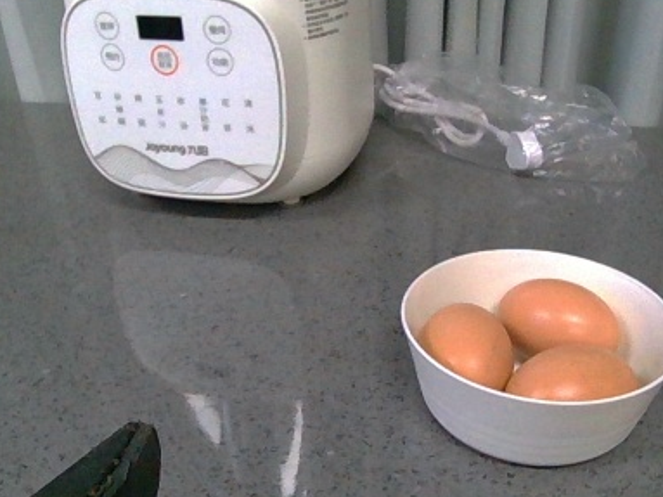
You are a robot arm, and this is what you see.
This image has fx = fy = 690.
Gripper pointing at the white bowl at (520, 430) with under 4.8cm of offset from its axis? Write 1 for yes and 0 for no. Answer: 0
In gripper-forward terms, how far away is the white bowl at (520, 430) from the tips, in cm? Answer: Estimated 12.4cm.
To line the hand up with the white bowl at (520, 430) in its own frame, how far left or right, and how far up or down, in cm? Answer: The gripper should go 4.9cm right and 10.9cm down.
